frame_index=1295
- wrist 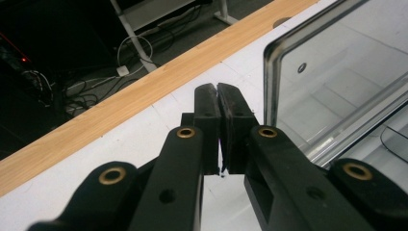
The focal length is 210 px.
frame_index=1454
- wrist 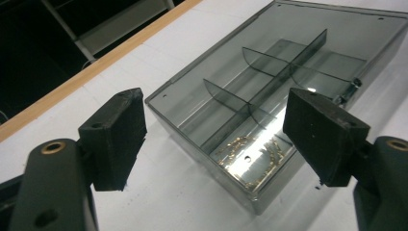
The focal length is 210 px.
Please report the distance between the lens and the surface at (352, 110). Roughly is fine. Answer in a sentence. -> It's about 0.17 metres away.
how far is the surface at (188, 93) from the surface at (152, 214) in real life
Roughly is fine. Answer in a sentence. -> My estimate is 0.11 metres.
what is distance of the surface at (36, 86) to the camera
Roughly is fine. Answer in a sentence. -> It's about 1.41 metres away.
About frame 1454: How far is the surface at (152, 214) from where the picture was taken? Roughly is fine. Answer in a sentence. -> I'd estimate 0.16 metres.
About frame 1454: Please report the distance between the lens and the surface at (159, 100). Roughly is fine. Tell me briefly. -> Depth: 0.19 metres.
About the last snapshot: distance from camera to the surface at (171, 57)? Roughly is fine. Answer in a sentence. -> The surface at (171, 57) sits about 0.30 metres away.
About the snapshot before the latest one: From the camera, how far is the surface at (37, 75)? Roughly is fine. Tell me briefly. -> Maybe 1.43 metres.
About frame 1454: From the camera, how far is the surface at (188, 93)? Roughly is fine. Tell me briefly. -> Looks like 0.21 metres.
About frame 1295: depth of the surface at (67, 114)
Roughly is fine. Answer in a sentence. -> The camera is 1.45 metres from the surface at (67, 114).
